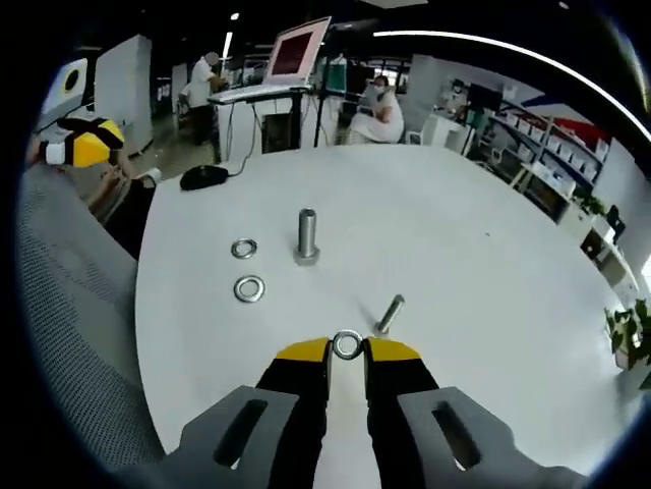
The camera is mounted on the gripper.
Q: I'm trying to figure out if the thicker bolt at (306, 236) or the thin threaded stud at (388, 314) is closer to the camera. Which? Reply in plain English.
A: Looks like the thin threaded stud.
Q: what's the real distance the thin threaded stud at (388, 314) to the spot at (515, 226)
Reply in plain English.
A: 0.50 m or so.
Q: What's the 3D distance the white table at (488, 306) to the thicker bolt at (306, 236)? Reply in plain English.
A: 0.26 m
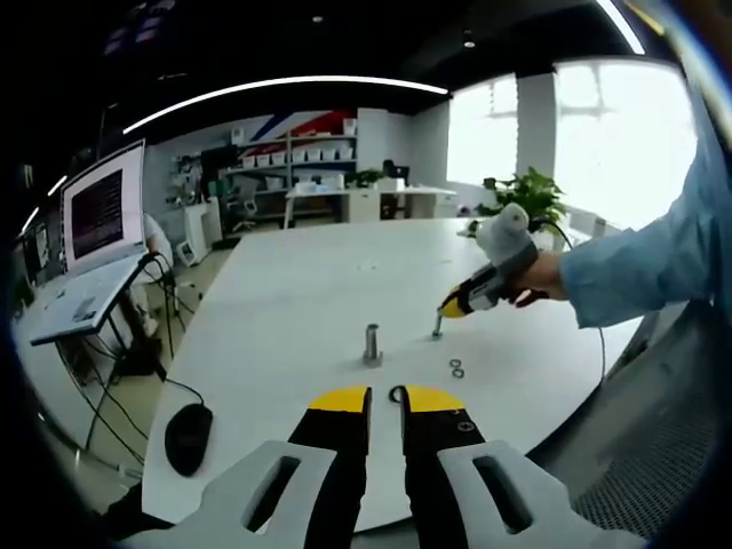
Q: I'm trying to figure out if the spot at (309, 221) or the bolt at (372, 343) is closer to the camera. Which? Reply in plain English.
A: Looks like the bolt at (372, 343).
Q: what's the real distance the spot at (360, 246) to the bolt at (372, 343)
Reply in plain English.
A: 0.58 m or so.
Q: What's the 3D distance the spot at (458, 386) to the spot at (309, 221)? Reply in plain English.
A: 4.41 m
